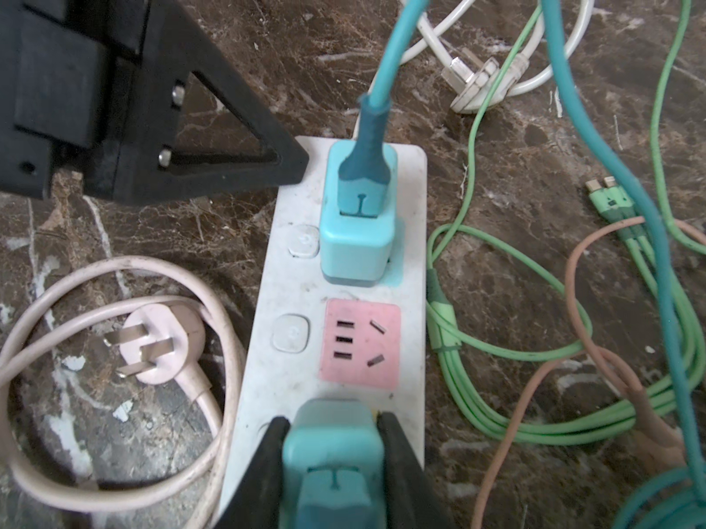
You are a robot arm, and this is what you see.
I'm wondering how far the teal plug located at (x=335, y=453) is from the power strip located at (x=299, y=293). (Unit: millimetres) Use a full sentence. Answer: Going straight from the power strip located at (x=299, y=293) to the teal plug located at (x=335, y=453) covers 72 millimetres.
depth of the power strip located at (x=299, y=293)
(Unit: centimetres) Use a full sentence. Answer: Looking through the camera, the power strip located at (x=299, y=293) is about 13.4 centimetres away.
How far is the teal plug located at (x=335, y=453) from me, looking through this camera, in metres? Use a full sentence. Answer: The estimated depth of the teal plug located at (x=335, y=453) from the camera is 0.073 metres.
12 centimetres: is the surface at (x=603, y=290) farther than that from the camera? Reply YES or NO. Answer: YES
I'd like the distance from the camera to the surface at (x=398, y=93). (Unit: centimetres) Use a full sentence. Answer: Looking through the camera, the surface at (x=398, y=93) is about 21.5 centimetres away.
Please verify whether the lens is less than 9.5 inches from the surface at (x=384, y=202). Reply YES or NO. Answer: YES
